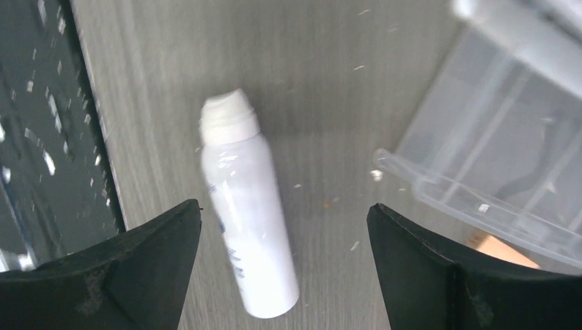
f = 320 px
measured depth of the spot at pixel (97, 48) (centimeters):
19
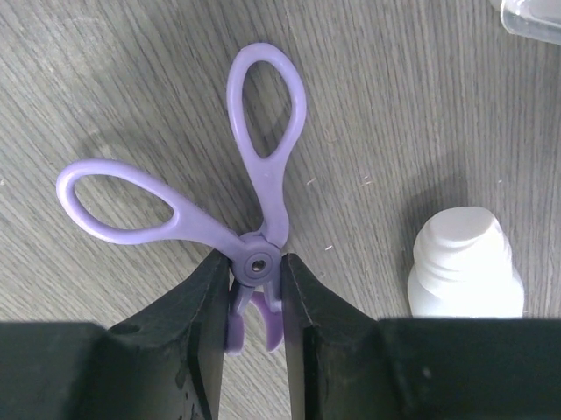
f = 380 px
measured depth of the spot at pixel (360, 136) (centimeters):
14
